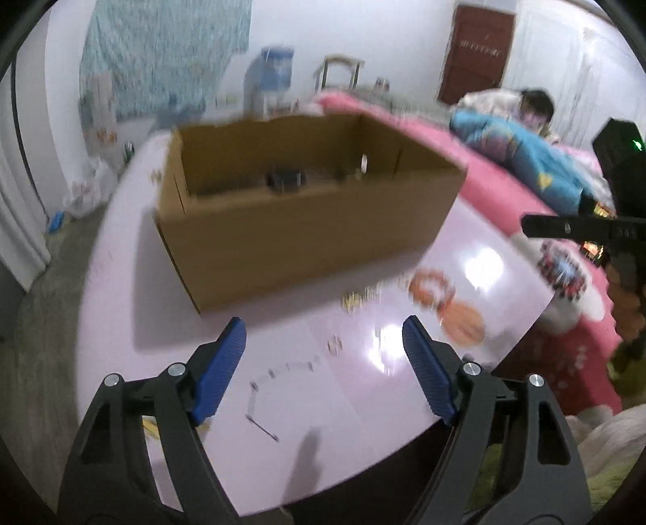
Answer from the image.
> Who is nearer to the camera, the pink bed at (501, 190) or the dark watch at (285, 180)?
Of the dark watch at (285, 180) and the pink bed at (501, 190), the one nearer the lens is the dark watch.
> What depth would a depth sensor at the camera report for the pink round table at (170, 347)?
The camera is separated from the pink round table at (170, 347) by 6.8 in.
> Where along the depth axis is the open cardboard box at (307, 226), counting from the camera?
Relative to the camera, the open cardboard box at (307, 226) sits at a depth of 7.3 in.
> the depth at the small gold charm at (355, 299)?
From the lens, the small gold charm at (355, 299) is about 9.4 in away.
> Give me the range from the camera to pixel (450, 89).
The camera sees pixel (450, 89) at a depth of 84.0 in.
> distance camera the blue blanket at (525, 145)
Along the camera's viewing axis, the blue blanket at (525, 145) is 18.3 in out.
